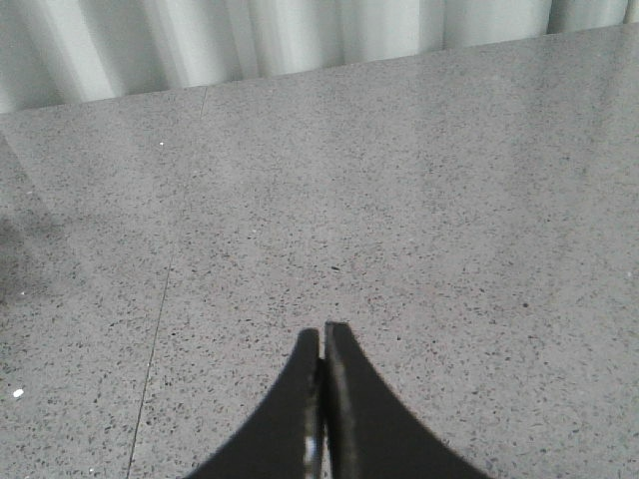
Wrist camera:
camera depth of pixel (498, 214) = 38.4 centimeters
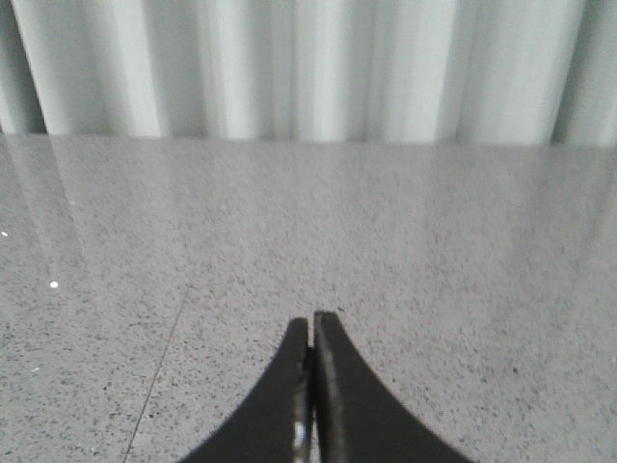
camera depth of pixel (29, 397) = 29.3 centimeters
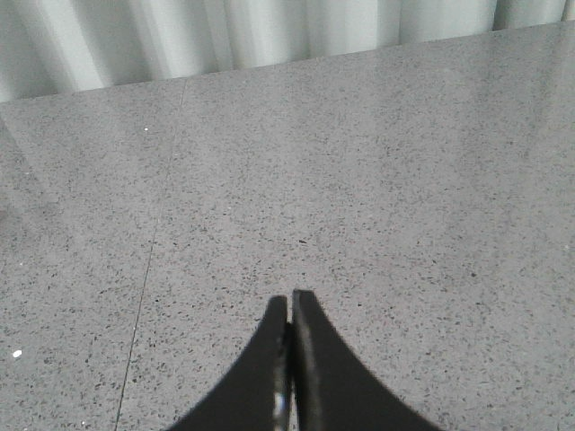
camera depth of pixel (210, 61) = 64.1 centimeters
